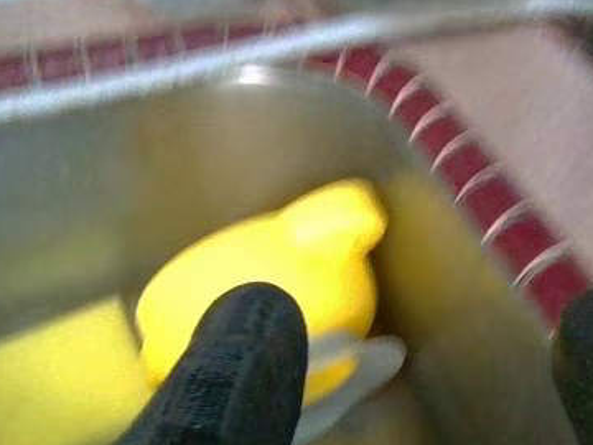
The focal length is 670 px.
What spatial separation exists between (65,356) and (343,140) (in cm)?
16.8

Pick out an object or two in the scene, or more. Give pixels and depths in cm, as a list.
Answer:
- yellow sponge (22, 391): 31.6 cm

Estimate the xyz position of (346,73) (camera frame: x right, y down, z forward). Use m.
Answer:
(0.021, -0.061, 0.275)

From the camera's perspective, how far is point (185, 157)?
0.983ft

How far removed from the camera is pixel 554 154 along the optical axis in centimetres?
21.7

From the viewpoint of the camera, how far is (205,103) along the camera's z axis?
11.22 inches

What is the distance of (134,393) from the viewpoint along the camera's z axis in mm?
311

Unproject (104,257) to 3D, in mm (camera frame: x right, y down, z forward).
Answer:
(-92, 17, 329)

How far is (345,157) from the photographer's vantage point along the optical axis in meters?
0.286

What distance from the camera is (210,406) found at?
67 mm

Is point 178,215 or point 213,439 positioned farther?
point 178,215

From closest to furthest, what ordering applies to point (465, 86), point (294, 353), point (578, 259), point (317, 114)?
point (294, 353) → point (578, 259) → point (465, 86) → point (317, 114)

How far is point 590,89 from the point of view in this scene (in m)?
0.247

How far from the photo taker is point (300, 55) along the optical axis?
0.907 feet

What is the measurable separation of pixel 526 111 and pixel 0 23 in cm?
22.9

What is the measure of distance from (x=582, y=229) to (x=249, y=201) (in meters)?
0.164

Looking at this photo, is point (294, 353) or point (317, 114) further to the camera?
point (317, 114)

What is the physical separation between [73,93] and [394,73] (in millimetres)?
126
